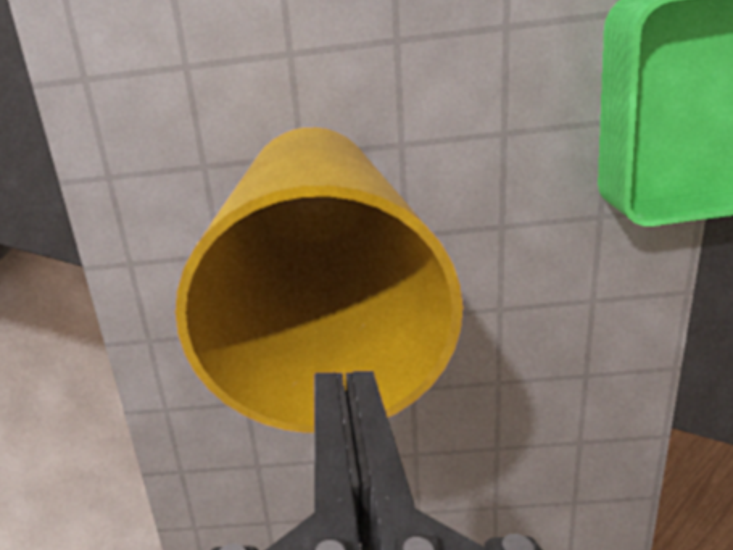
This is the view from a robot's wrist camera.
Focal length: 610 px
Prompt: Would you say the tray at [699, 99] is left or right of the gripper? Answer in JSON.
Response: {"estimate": "right"}

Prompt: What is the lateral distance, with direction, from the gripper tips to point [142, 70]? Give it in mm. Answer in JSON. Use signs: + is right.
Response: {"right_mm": -73}

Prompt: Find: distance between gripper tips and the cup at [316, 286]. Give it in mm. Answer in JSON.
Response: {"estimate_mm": 111}

